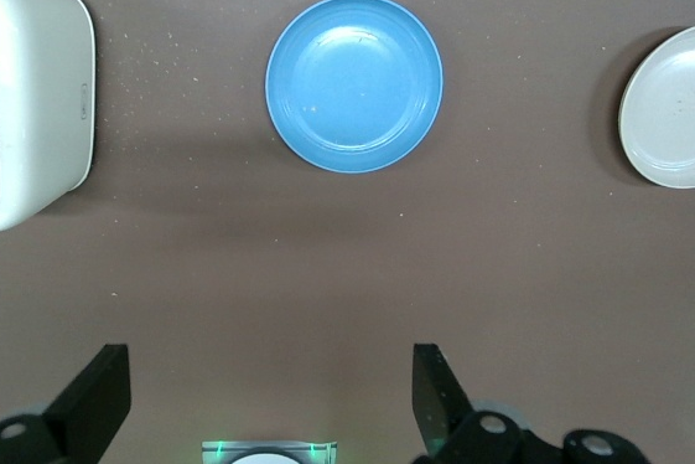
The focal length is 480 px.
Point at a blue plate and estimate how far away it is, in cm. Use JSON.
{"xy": [354, 66], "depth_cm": 54.6}
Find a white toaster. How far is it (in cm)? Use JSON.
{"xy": [19, 24], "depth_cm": 38.1}
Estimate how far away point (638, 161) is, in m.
0.587
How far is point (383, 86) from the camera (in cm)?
55.3
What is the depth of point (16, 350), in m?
0.630
